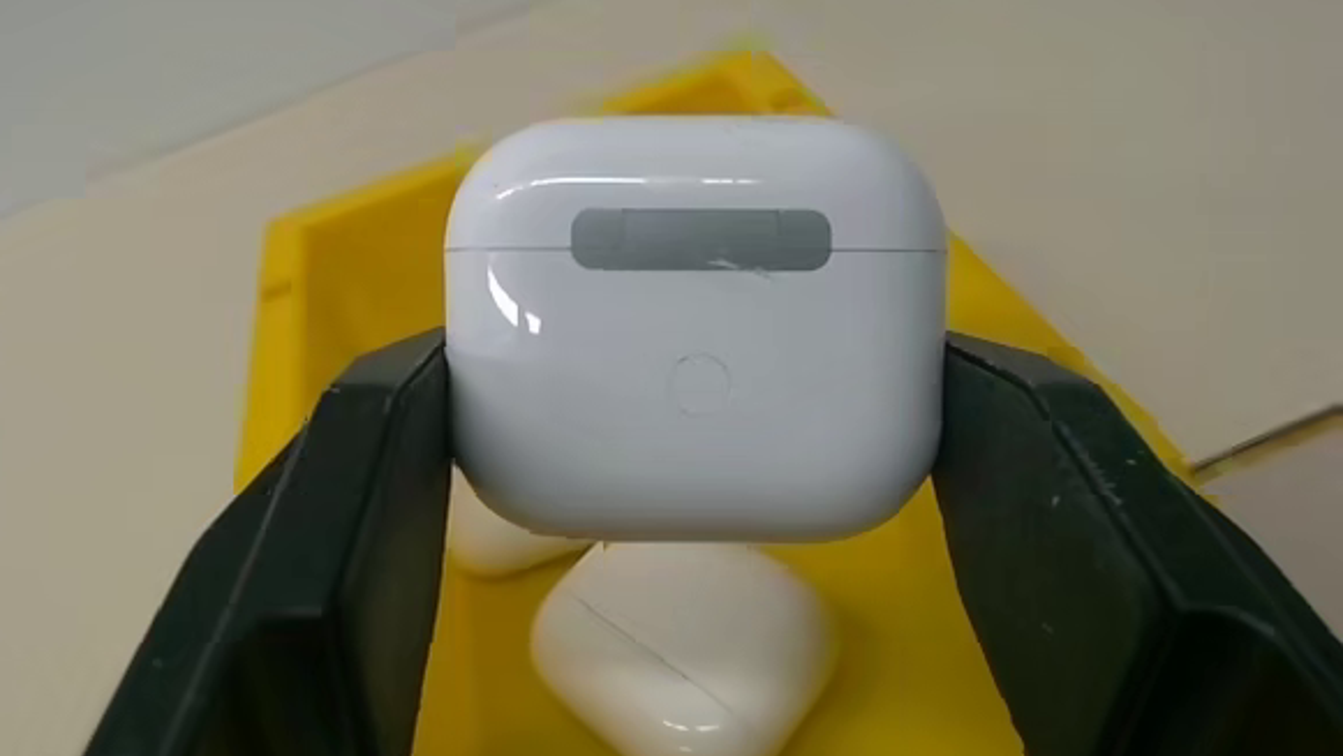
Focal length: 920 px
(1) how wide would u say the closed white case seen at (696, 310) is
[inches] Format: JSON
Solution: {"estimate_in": 1.9}
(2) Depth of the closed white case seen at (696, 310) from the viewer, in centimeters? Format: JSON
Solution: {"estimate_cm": 8.7}
